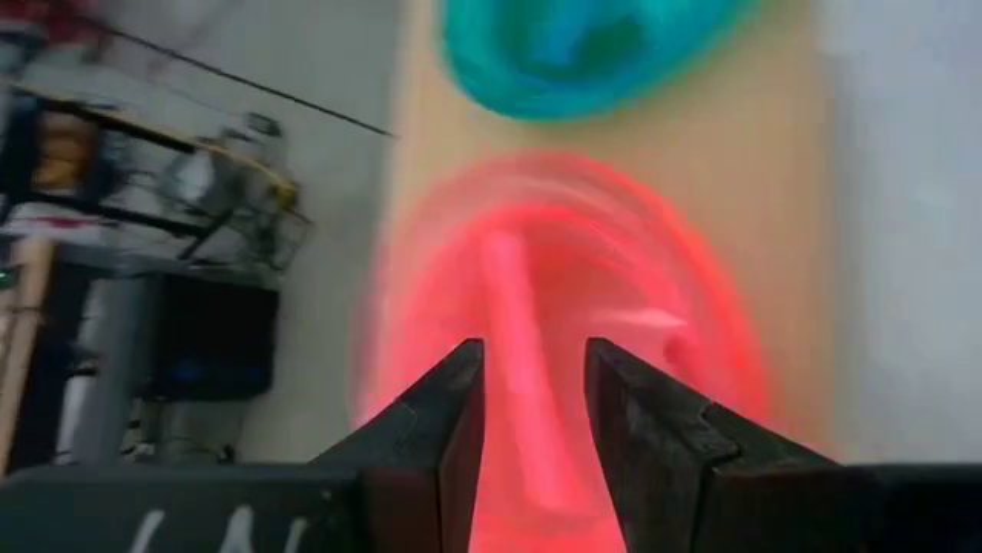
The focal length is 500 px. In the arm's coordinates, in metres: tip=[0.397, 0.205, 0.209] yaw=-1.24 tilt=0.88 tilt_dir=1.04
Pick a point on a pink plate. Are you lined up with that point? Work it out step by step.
Pink plate: at (645, 292)
Spot straight below the gripper: (646, 383)
Gap right in the picture ≈ 0.003 m
Gap up in the picture ≈ 0.028 m
Picture right, in the arm's axes = (cos(yaw), sin(yaw)) = (cos(-1.24), sin(-1.24)) = (0.325, -0.946)
Picture up, in the arm's axes = (-sin(yaw), cos(yaw)) = (0.946, 0.325)
Move = gap right × picture right + gap up × picture up = 0.003 × (0.325, -0.946) + 0.028 × (0.946, 0.325) = (0.027, 0.006) m
Target = tip + move = (0.397, 0.205) + (0.027, 0.006) = (0.424, 0.211) m
Distance to move = √(0.027² + 0.006²) = 0.028 m
Lined up (within 0.02 m)? 0.028 ≥ 0.02, so no
